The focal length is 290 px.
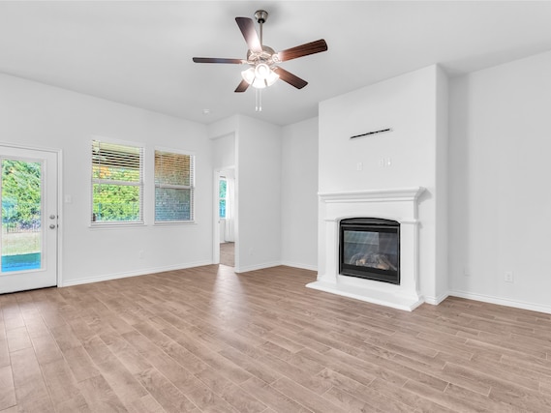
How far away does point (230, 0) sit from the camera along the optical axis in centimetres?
243

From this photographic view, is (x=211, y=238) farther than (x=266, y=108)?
Yes

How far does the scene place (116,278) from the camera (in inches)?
185

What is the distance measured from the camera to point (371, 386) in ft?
6.27

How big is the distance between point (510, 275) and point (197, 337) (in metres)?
3.63

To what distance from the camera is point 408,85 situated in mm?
3821

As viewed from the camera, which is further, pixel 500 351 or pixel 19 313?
pixel 19 313

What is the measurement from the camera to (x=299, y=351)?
7.71ft

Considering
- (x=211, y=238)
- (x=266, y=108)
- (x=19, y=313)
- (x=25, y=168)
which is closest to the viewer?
(x=19, y=313)

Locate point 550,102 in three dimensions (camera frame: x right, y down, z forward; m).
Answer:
(3.05, -1.16, 3.36)

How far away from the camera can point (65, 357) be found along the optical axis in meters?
2.18

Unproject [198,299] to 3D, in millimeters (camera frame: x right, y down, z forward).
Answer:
(-980, 1184, 3660)

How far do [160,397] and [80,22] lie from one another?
3286 mm

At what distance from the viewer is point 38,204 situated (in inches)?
158

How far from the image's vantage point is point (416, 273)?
12.1ft

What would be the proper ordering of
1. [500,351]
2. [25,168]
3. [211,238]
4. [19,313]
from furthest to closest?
[211,238]
[25,168]
[19,313]
[500,351]

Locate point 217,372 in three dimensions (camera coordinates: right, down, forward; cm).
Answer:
(-41, 117, 202)

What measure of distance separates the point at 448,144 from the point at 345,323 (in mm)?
2781

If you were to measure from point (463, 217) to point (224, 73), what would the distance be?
11.9 ft

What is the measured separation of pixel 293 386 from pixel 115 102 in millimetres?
4917

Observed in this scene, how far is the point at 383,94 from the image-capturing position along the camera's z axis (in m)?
4.05

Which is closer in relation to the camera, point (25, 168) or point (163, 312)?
point (163, 312)

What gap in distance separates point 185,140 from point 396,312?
4.67 m
